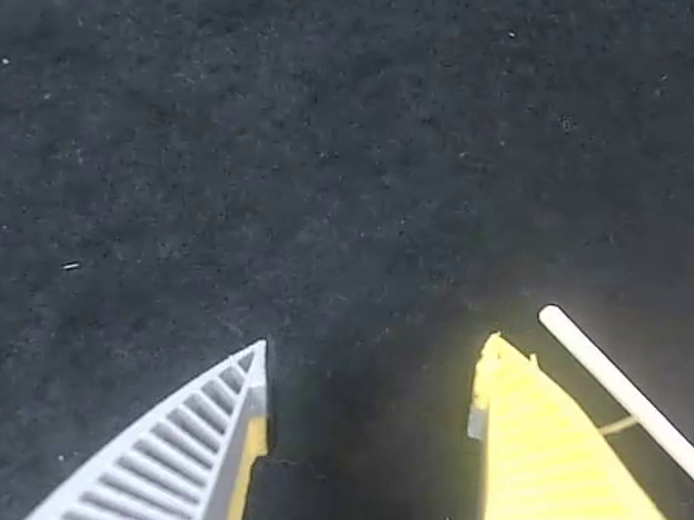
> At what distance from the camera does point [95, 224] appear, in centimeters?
16.8
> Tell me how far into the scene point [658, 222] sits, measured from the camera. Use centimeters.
20.0
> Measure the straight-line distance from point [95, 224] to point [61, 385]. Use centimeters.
3.9
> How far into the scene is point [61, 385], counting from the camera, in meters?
0.158
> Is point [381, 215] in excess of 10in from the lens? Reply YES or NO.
NO
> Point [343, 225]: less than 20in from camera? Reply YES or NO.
YES
